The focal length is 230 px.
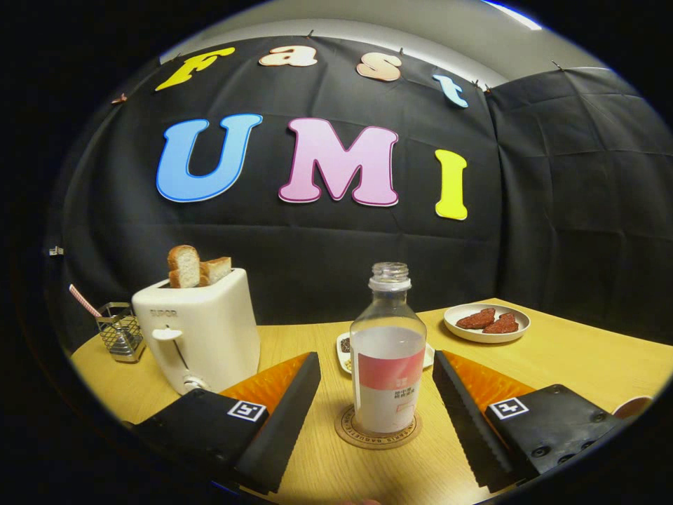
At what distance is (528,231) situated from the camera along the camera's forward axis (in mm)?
750

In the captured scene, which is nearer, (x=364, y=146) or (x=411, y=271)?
(x=364, y=146)

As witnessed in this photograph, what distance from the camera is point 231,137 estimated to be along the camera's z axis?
498mm

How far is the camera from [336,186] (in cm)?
58.8

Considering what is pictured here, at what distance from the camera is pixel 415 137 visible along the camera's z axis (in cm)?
66.7

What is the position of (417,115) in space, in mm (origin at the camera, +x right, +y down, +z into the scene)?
(266, -593, 671)

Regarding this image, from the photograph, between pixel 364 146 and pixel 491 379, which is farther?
pixel 364 146

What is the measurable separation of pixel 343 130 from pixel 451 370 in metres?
0.694

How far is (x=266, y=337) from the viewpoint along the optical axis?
402mm

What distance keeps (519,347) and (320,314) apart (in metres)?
0.477

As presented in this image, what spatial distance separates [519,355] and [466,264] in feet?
1.850

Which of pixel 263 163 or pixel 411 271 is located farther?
pixel 411 271

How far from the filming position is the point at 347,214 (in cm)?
60.3

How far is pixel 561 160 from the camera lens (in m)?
0.553

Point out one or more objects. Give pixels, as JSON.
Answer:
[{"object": "round cork coaster", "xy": [378, 442]}]

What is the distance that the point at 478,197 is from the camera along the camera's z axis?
77.5cm

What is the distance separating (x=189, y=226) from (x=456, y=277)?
0.858 m

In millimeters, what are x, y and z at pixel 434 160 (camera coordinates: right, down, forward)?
(329, -377, 695)
